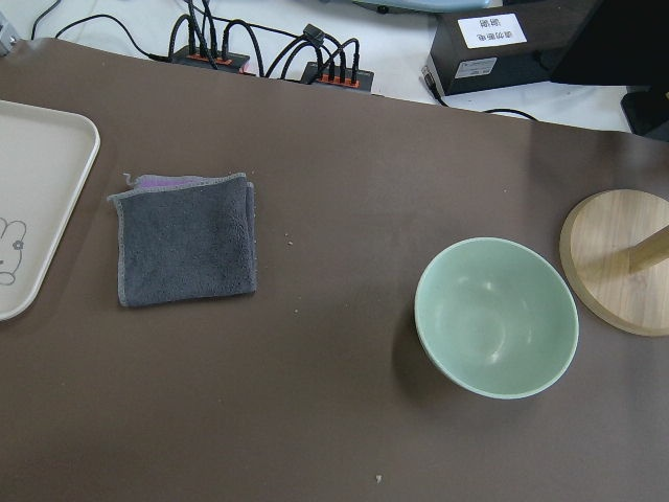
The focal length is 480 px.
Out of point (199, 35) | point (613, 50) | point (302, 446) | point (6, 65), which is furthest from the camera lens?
point (199, 35)

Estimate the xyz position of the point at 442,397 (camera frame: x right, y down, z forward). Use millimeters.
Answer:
(93, 130, 422)

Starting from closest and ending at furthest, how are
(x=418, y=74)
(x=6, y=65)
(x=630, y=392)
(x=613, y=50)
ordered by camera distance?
(x=630, y=392) < (x=613, y=50) < (x=6, y=65) < (x=418, y=74)

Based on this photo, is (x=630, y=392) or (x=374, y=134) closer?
(x=630, y=392)

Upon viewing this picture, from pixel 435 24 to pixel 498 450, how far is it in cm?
58.9

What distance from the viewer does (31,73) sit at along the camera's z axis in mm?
530

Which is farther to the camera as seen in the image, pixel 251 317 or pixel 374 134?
pixel 374 134

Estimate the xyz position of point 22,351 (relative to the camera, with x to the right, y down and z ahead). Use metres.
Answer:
(-0.274, 0.090, 0.421)

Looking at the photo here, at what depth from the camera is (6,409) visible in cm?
40.4

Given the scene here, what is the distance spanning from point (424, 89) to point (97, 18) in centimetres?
48.5

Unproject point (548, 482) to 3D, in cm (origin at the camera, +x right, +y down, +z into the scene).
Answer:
(17.7, 19.4, 40.1)

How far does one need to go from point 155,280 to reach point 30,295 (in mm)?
108

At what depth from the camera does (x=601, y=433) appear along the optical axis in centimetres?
41.7

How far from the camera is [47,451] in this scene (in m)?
0.393

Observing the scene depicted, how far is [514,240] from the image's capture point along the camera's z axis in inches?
18.94

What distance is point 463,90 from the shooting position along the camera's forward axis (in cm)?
66.4

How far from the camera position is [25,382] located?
41.2 centimetres

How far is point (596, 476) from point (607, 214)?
0.244 m

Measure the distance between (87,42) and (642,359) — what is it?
2.568 ft

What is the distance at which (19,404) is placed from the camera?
40.5 centimetres

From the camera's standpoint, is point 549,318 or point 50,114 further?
point 50,114

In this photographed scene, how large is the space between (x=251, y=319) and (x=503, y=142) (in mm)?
325

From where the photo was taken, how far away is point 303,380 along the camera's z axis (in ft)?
1.388
